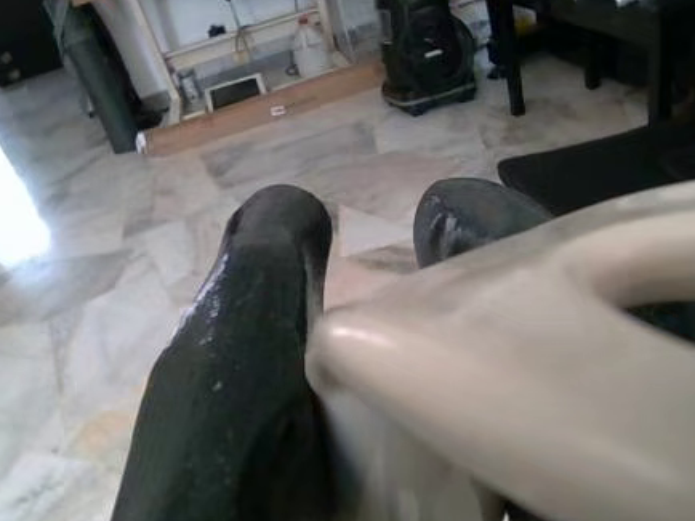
Looking at pixel <686, 223> and pixel <566, 375>, what sits nearer the lens is pixel <566, 375>.
Pixel <602, 441> is at a depth of 3 inches.
Seen from the camera, of pixel <421, 353> and pixel <10, 484> the further one is pixel <10, 484>.
